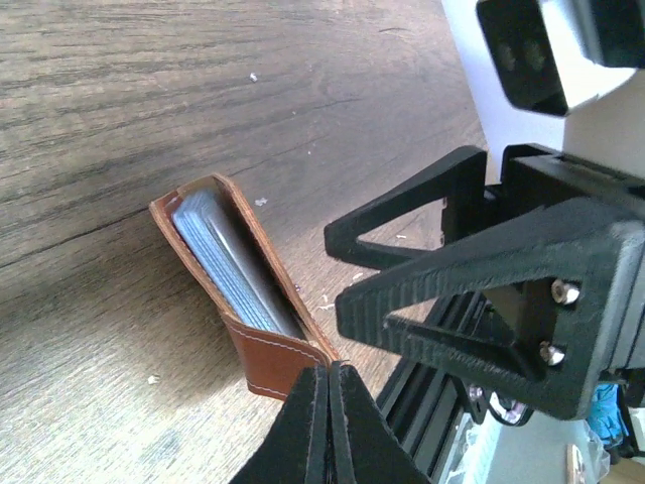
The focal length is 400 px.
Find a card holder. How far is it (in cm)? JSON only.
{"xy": [269, 365], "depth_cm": 15.7}
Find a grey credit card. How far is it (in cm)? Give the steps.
Pixel: (234, 266)
Endpoints: (217, 287), (260, 256)
Apparent span = sqrt((260 - 217)**2 + (287 - 256)**2) = 53 px
Real span ~ 2.2 cm
Distance from the camera = focal length * real span / apparent span = 400 * 2.2 / 53 = 16.6 cm
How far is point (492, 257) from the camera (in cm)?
10.4
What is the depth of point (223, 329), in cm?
19.1
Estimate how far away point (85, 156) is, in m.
0.16
